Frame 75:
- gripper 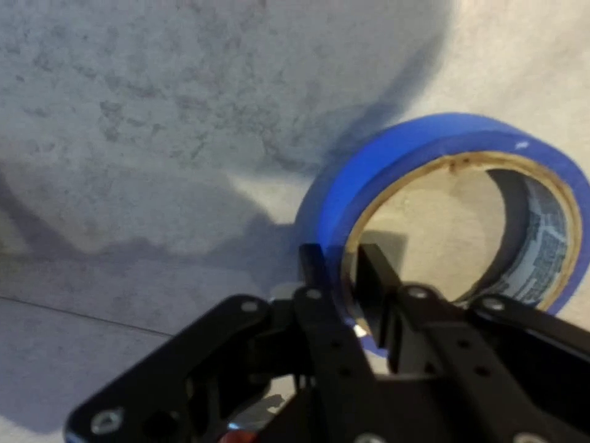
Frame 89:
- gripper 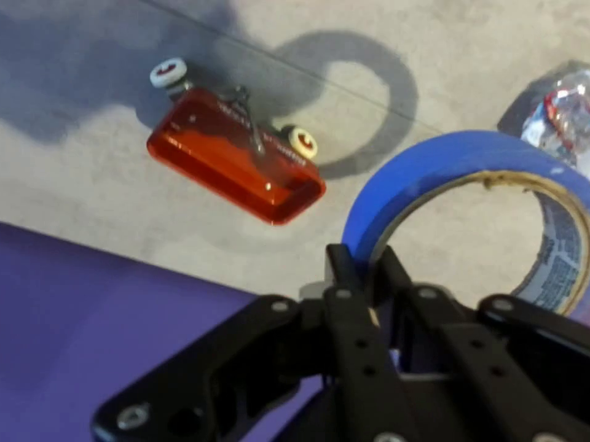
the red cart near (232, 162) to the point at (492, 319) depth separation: 14.7 centimetres
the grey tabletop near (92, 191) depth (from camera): 32.5 centimetres
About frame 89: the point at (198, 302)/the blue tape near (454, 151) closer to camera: the blue tape near (454, 151)
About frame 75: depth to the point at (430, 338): 10.5 centimetres
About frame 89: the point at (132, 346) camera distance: 36.2 centimetres
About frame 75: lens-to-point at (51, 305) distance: 17.9 centimetres
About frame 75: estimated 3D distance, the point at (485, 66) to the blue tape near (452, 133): 3.1 centimetres
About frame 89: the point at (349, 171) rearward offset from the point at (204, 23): 7.4 centimetres
